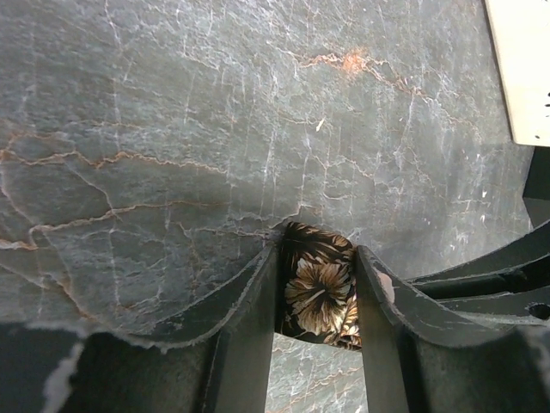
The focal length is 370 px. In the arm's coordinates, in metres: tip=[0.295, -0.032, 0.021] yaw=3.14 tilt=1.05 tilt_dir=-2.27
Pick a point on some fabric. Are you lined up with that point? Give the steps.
Fabric: pixel (317, 318)
Going straight down, the gripper lands at: (314, 254)
Error right in the picture ~ -0.014 m
Error up in the picture ~ -0.019 m
Picture right, in the arm's axes = (cos(yaw), sin(yaw)) = (cos(3.14), sin(3.14)) = (-1.000, 0.002)
Picture up, in the arm's axes = (-sin(yaw), cos(yaw)) = (-0.002, -1.000)
Move = error right * picture right + error up * picture up = -0.014 * (-1.000, 0.002) + (-0.019) * (-0.002, -1.000) = (0.014, 0.019) m
New position = tip + move = (0.295, -0.032) + (0.014, 0.019) = (0.309, -0.013) m
Length of the move = sqrt(0.014**2 + 0.019**2) = 0.024 m
Lined up (within 0.02 m)? 0.024 >= 0.02, so no
